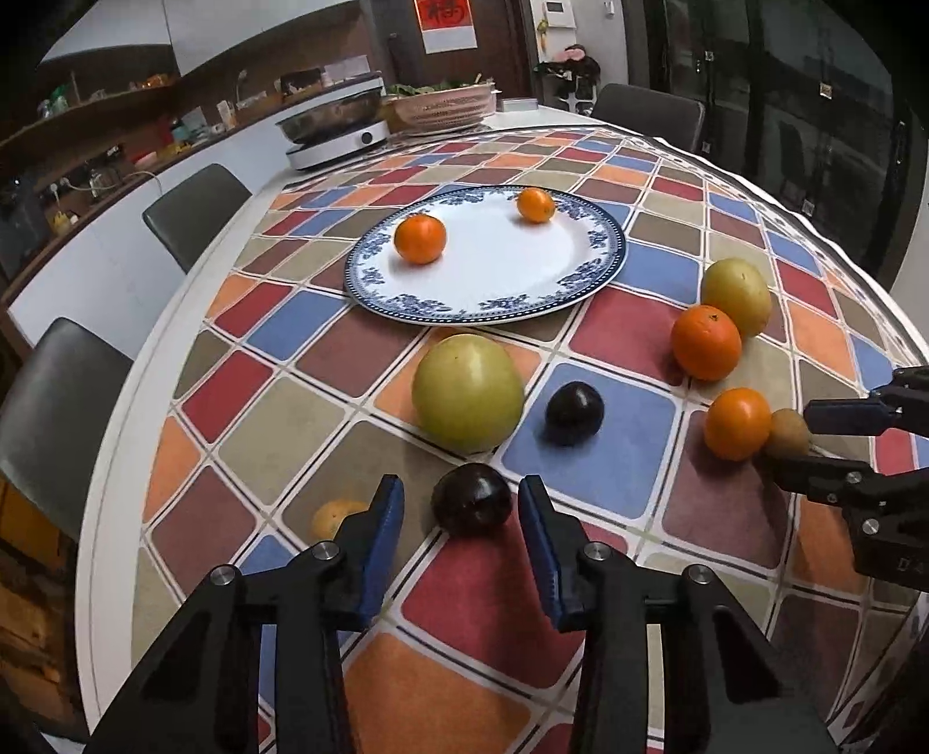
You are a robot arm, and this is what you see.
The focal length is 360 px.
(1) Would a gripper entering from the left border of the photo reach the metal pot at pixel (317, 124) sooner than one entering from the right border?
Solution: Yes.
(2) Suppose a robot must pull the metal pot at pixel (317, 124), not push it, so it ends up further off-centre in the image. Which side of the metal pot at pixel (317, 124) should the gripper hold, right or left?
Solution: Left.
